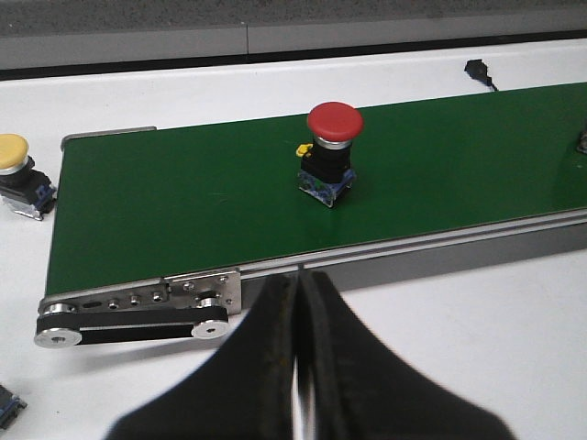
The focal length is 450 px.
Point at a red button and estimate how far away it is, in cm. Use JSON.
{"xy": [335, 121], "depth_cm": 30.3}
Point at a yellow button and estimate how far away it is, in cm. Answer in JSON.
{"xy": [13, 144], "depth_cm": 37.3}
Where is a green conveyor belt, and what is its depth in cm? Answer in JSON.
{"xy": [190, 199], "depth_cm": 35.4}
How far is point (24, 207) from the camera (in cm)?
40.5
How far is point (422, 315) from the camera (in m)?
0.38
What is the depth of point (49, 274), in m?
0.31
